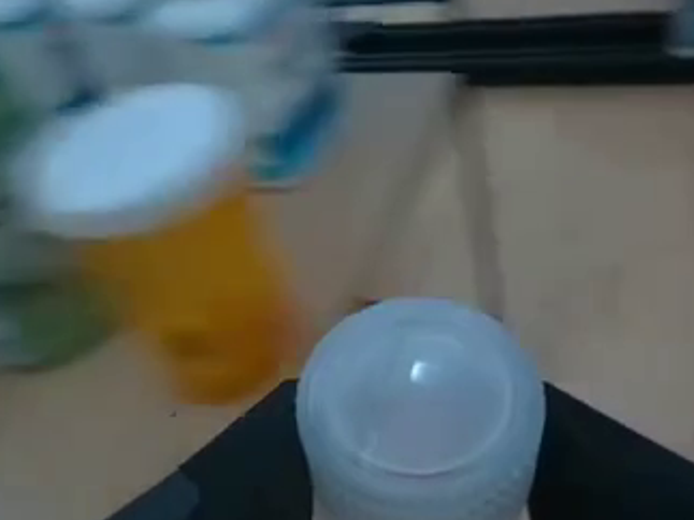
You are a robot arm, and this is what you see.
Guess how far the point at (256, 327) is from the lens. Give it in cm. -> 16.5cm.
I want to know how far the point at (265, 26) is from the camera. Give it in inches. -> 8.1in.
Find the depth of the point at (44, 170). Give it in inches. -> 5.6in.
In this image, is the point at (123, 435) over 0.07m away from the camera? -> Yep.
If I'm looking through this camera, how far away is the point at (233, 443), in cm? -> 8.2cm.
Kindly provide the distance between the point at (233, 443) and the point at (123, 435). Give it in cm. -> 10.3cm.
